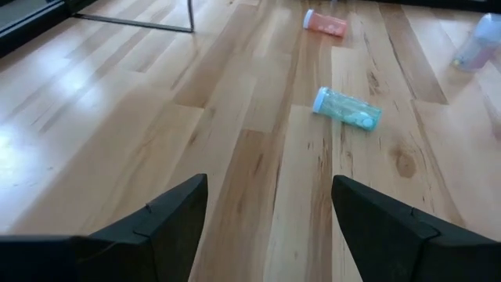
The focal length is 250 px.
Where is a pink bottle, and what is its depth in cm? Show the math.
Position in the image: (318, 23)
Edge pixels: (305, 18), (346, 28)
Size in pixels = √((346 - 305)² + (28 - 18)²) = 42 px
Actual size ≈ 6.3 cm
Distance = focal length × actual size / size in pixels = 250 × 6.3 / 42 = 37.5 cm
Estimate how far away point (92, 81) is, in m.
0.288
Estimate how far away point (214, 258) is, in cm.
16.9
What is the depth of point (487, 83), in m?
0.315
